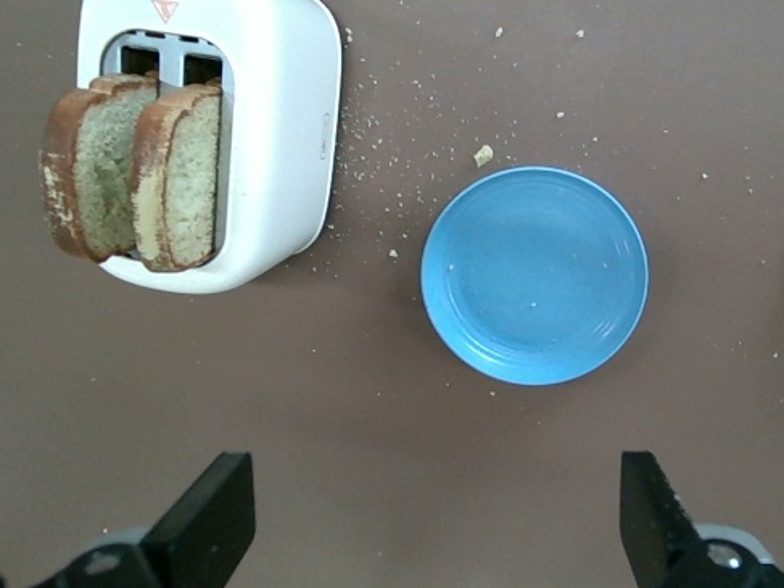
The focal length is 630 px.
Suppose the blue plate near (535, 263) moved straight down the image without any sideways drift. Would it end up in the right half of the frame? yes
Suppose the picture is shown in a mirror. Does the blue plate near (535, 263) then appear on the left? yes
